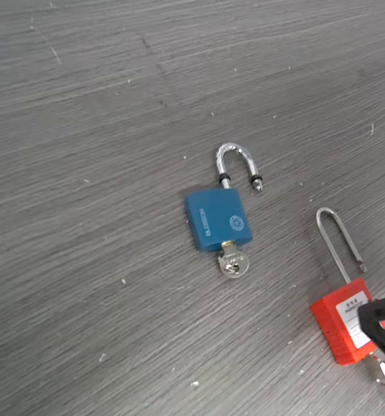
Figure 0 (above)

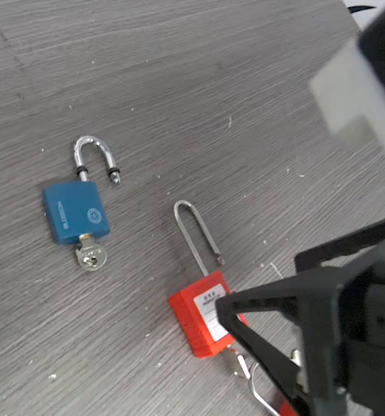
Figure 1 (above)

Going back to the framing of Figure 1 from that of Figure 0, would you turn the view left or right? Right
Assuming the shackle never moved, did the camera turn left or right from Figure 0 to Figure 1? Right
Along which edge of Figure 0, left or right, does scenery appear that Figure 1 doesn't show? Left
